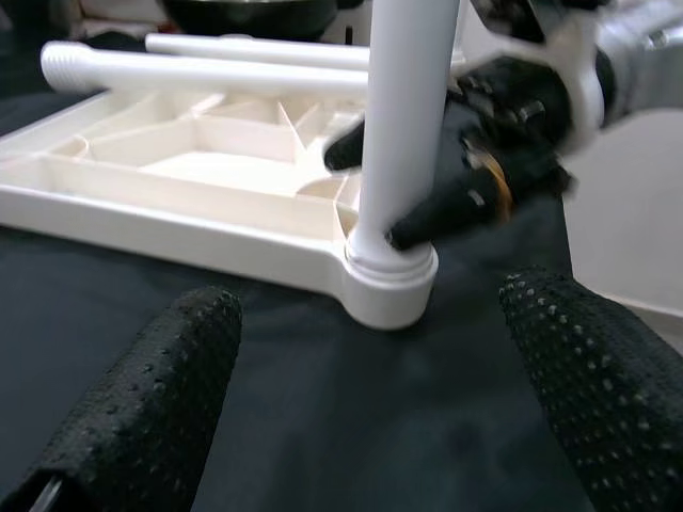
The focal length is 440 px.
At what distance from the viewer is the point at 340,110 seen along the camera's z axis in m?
0.45

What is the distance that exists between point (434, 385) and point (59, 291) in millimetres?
242

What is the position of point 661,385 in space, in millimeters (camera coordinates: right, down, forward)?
(46, 18, 61)

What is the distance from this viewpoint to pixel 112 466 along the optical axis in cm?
5.4

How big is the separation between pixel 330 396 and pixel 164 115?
37.5 centimetres

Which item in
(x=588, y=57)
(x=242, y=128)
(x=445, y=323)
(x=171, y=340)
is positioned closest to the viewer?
(x=171, y=340)

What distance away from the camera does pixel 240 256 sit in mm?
281

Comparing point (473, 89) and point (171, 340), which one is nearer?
point (171, 340)

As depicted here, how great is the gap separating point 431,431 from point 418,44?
0.610ft

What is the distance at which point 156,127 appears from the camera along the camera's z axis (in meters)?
0.41

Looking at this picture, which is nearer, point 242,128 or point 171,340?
point 171,340

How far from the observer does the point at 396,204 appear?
0.22m

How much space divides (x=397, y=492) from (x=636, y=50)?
0.875ft

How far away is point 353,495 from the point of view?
7.78 inches

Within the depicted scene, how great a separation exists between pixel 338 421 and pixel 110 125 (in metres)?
0.36

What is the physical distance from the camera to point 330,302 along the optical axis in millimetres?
287

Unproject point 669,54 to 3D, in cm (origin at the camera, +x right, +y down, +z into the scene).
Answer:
(18.5, -11.7, 24.1)

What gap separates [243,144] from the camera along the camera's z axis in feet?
1.38

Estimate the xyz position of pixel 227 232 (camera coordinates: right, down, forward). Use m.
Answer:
(-0.072, -0.018, 0.271)

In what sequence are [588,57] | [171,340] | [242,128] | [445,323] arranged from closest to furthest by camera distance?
[171,340] < [588,57] < [445,323] < [242,128]

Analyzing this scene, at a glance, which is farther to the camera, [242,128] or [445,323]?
[242,128]

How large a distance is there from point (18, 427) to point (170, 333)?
0.20 metres

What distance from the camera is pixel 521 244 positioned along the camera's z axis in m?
0.36
